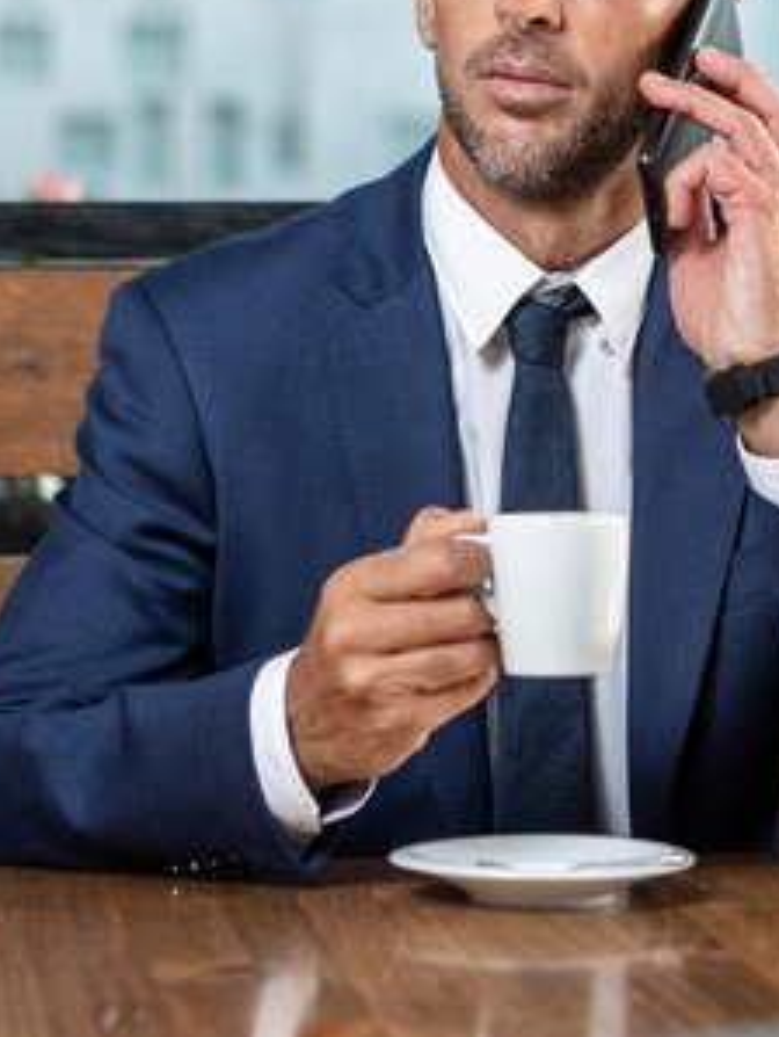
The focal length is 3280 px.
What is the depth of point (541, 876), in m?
1.799
